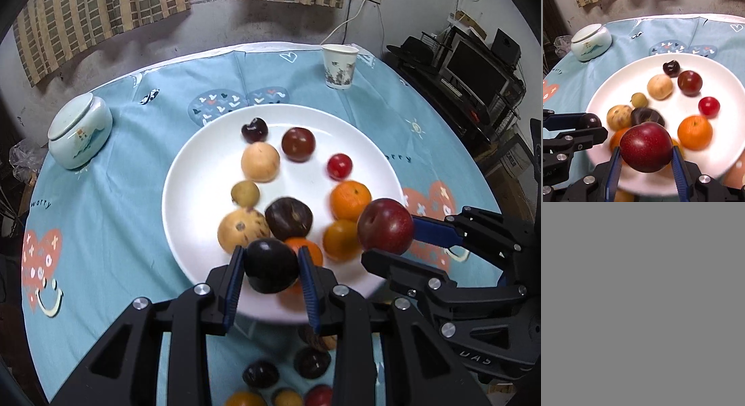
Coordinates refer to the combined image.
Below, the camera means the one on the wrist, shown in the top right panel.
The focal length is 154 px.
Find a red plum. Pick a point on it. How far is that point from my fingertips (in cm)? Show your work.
Where the fingertips would meet: pixel (649, 154), depth ≈ 12.9 cm
Red plum: pixel (647, 147), depth ≈ 9.8 cm
Ahead = object depth - fingertip depth = 9.8 - 12.9 = -3.1 cm
Right of the fingertips ≈ -0.1 cm
Down from the fingertips ≈ -1.4 cm
Distance = sqrt(ahead^2 + right^2 + down^2) = sqrt((-3.1)^2 + (-0.1)^2 + (-1.4)^2) = 3.4 cm
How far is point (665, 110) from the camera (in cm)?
24.3
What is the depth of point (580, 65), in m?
0.432
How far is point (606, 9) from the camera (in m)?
1.016
